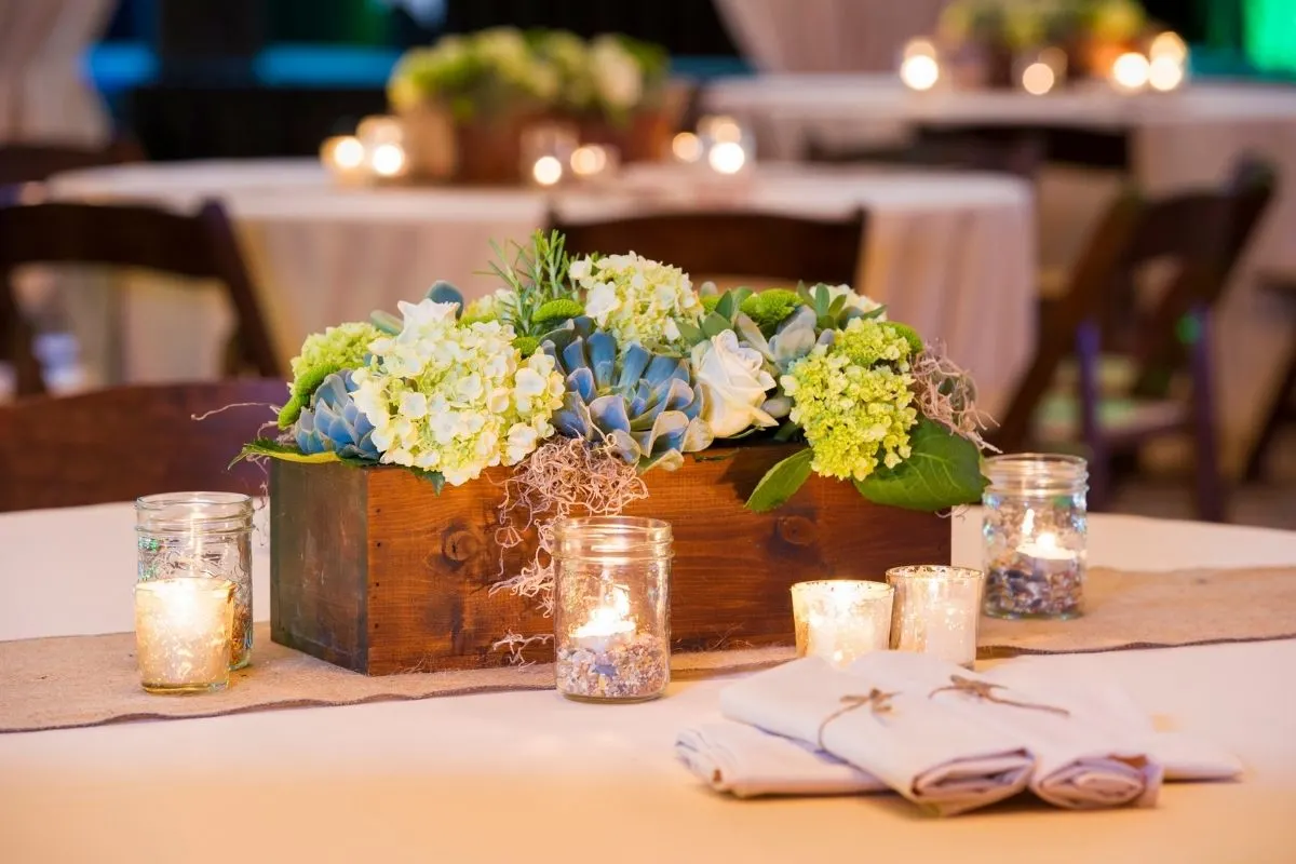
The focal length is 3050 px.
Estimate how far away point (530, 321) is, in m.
2.135
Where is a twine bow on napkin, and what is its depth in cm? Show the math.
Location: (990, 694)
Edges: (935, 688), (1069, 713)
Span in pixels = √((1069 − 935)² + (713 − 688)²) = 136 px
Actual span ≈ 8.4 cm
Distance from the camera = focal length × actual span / span in pixels = 3050 × 8.4 / 136 = 188.4 cm
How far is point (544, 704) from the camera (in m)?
2.053
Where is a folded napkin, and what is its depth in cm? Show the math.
Location: (1035, 727)
Edges: (866, 655), (1159, 790)
Span in pixels = √((1159 − 866)² + (790 − 655)²) = 323 px
Actual span ≈ 19.4 cm
Distance from the camera = focal length × actual span / span in pixels = 3050 × 19.4 / 323 = 183.2 cm
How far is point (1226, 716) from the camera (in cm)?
204.8
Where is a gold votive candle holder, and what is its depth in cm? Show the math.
Location: (183, 634)
Edges: (179, 692), (188, 577)
Span in pixels = √((188 − 179)² + (692 − 577)²) = 115 px
Actual span ≈ 7.8 cm
Distance from the camera = focal length × actual span / span in pixels = 3050 × 7.8 / 115 = 206.9 cm
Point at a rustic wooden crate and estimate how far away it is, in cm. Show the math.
Location: (446, 559)
Edges: (274, 576), (948, 539)
Span in pixels = √((948 − 274)² + (576 − 539)²) = 675 px
Actual span ≈ 47.5 cm
Distance from the camera = focal length × actual span / span in pixels = 3050 × 47.5 / 675 = 214.6 cm
